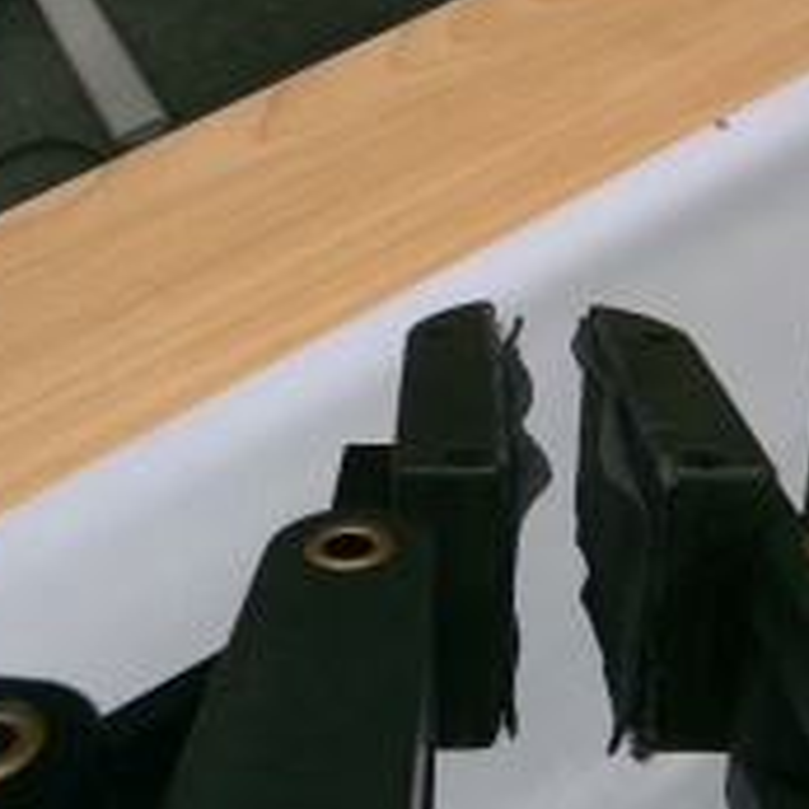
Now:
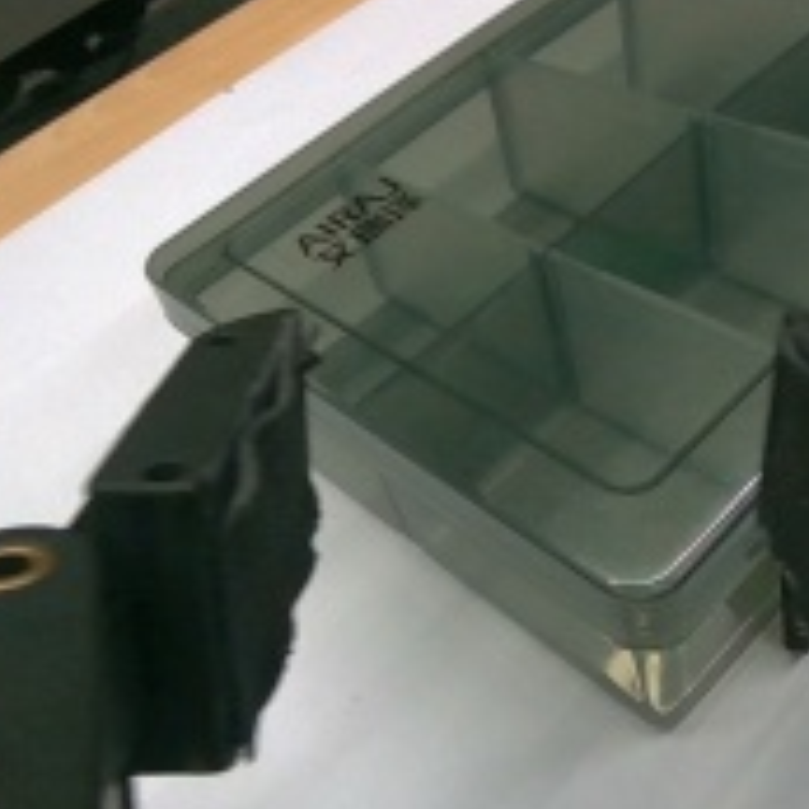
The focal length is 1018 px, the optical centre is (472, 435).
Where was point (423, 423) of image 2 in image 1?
out of view
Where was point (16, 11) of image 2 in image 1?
out of view
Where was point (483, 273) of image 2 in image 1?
out of view
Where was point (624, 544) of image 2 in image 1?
out of view
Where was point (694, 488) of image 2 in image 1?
out of view
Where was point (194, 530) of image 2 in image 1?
on the gripper
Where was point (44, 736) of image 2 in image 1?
on the gripper
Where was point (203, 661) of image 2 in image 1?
on the gripper
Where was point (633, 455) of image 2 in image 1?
out of view
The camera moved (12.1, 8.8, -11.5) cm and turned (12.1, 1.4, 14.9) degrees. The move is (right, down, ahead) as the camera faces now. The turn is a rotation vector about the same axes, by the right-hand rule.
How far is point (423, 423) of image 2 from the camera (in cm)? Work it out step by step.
In image 1: out of view, so can't triangulate
Depth by eye ≈ 16.3 cm
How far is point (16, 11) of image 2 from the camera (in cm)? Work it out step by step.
In image 1: out of view, so can't triangulate
Depth by eye ≈ 154.0 cm
